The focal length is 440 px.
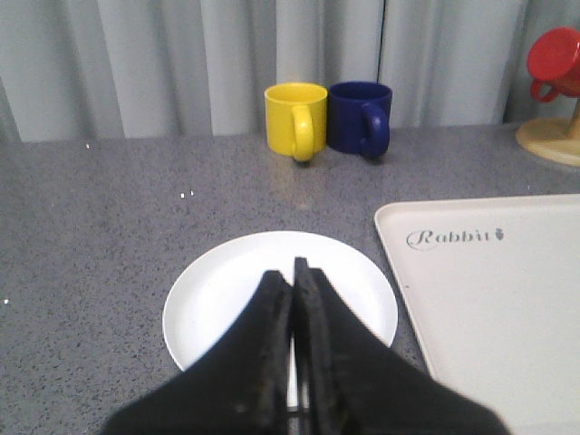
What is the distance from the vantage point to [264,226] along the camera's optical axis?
0.485 metres

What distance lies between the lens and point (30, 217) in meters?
0.512

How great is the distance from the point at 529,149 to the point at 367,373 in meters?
0.639

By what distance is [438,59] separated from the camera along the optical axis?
2.184 ft

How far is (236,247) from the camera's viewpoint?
430 millimetres

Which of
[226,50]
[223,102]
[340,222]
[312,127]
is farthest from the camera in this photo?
[223,102]

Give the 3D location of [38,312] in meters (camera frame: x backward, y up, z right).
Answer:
(-0.386, -0.099, -0.217)

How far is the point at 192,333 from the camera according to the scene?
0.354 m

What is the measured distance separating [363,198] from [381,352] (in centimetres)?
45.6

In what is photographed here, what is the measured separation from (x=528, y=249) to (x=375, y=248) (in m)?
0.145

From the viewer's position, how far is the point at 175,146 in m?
0.670

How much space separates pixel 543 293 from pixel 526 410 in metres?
0.122

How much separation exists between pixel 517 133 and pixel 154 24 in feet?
1.777

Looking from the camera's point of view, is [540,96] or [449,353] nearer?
[449,353]

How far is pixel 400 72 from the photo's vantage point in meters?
0.654

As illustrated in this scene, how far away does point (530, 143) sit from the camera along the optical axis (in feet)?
2.032

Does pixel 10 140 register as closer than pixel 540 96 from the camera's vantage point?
No

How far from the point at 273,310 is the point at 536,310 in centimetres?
34.7

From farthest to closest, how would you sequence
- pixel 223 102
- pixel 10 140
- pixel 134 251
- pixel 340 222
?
pixel 10 140 > pixel 223 102 > pixel 340 222 > pixel 134 251

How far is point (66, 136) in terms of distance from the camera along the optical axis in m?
0.704

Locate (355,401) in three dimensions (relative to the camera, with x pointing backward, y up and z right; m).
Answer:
(-0.061, -0.028, 0.009)

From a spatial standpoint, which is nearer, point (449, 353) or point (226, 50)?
point (449, 353)

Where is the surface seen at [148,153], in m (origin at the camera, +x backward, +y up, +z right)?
(-0.650, 0.064, -0.208)
